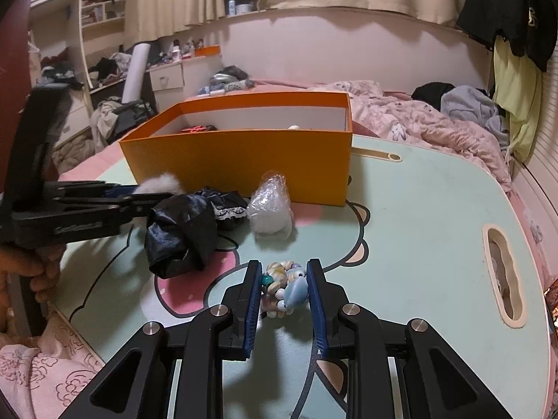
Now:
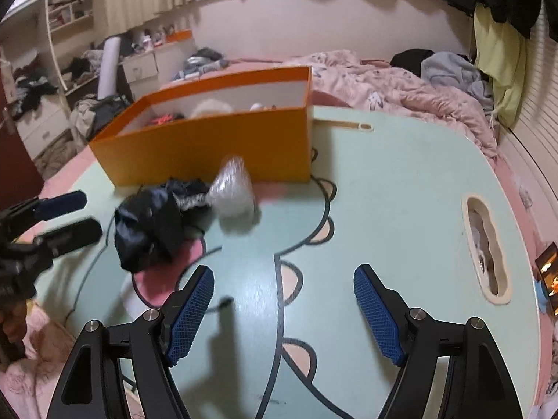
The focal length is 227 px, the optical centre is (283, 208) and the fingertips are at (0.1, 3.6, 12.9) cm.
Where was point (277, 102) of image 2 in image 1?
[315, 125]
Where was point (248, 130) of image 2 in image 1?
[289, 148]
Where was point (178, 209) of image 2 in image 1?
[215, 219]
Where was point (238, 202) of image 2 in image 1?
[278, 218]
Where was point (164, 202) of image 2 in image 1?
[203, 208]
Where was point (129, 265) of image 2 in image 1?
[157, 269]
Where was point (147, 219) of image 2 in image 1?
[184, 223]
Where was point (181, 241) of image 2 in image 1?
[213, 251]
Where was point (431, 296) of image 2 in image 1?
[453, 319]
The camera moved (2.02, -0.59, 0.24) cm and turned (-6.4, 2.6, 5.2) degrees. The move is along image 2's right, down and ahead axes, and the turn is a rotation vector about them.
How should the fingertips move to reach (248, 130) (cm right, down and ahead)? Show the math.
Same point in image 1: (289, 148)
Lens distortion: too large to triangulate
Depth ≈ 15.2 cm
Right of the camera ≈ -2.5 cm
Down from the camera ≈ -5.5 cm
From the fingertips = (right, down, depth) − fingertips = (-2.5, -5.5, 15.2) − (0.1, 3.6, 12.9) = (-2.6, -9.1, 2.3) cm
Would the fingertips close on that exact spot? no
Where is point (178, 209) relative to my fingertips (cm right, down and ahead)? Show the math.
Same point in image 1: (215, 219)
Lens distortion: too large to triangulate
Depth ≈ 14.8 cm
Right of the camera ≈ -7.4 cm
Down from the camera ≈ 0.1 cm
From the fingertips = (right, down, depth) − fingertips = (-7.4, 0.1, 14.8) − (0.1, 3.6, 12.9) = (-7.5, -3.5, 1.9) cm
Would the fingertips close on that exact spot? no
